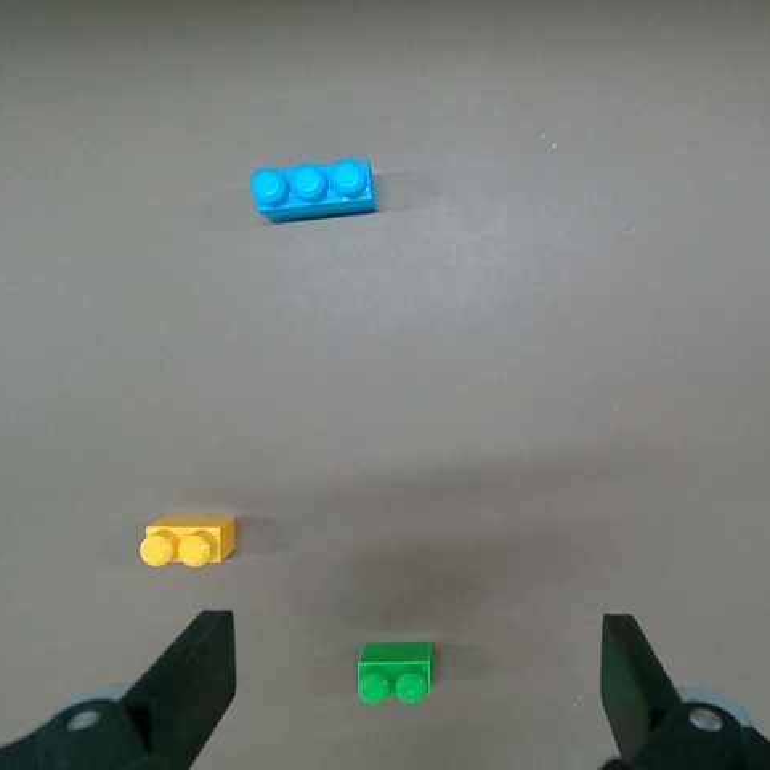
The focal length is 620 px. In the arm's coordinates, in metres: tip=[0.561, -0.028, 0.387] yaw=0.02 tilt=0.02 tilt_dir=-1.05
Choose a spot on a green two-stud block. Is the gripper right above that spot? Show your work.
Green two-stud block: at (393, 666)
Going straight down, the gripper lands at: (446, 416)
Error right in the image ≈ -0.048 m
Error up in the image ≈ -0.211 m
Image right, in the arm's axes = (cos(yaw), sin(yaw)) = (cos(0.02), sin(0.02)) = (1.000, 0.020)
Image up, in the arm's axes = (-sin(yaw), cos(yaw)) = (-0.020, 1.000)
Move = error right × image right + error up × image up = -0.048 × (1.000, 0.020) + (-0.211) × (-0.020, 1.000) = (-0.044, -0.212) m
New position = tip + move = (0.561, -0.028) + (-0.044, -0.212) = (0.517, -0.240) m
Length of the move = √((-0.044)² + (-0.212)²) = 0.217 m
Lined up (within 0.02 m)? 0.217 ≥ 0.02, so no
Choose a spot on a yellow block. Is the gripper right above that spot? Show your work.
Yellow block: at (196, 541)
Going straight down, the gripper lands at: (446, 416)
Error right in the image ≈ -0.206 m
Error up in the image ≈ -0.092 m
Image right, in the arm's axes = (cos(yaw), sin(yaw)) = (cos(0.02), sin(0.02)) = (1.000, 0.020)
Image up, in the arm's axes = (-sin(yaw), cos(yaw)) = (-0.020, 1.000)
Move = error right × image right + error up × image up = -0.206 × (1.000, 0.020) + (-0.092) × (-0.020, 1.000) = (-0.204, -0.096) m
New position = tip + move = (0.561, -0.028) + (-0.204, -0.096) = (0.357, -0.124) m
Length of the move = √((-0.204)² + (-0.096)²) = 0.225 m
Lined up (within 0.02 m)? 0.225 ≥ 0.02, so no
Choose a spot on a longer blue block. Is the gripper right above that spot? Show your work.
Longer blue block: at (307, 191)
Going straight down, the gripper lands at: (446, 416)
Error right in the image ≈ -0.105 m
Error up in the image ≈ 0.188 m
Image right, in the arm's axes = (cos(yaw), sin(yaw)) = (cos(0.02), sin(0.02)) = (1.000, 0.020)
Image up, in the arm's axes = (-sin(yaw), cos(yaw)) = (-0.020, 1.000)
Move = error right × image right + error up × image up = -0.105 × (1.000, 0.020) + 0.188 × (-0.020, 1.000) = (-0.109, 0.186) m
New position = tip + move = (0.561, -0.028) + (-0.109, 0.186) = (0.452, 0.158) m
Length of the move = √((-0.109)² + 0.186²) = 0.216 m
Lined up (within 0.02 m)? 0.216 ≥ 0.02, so no
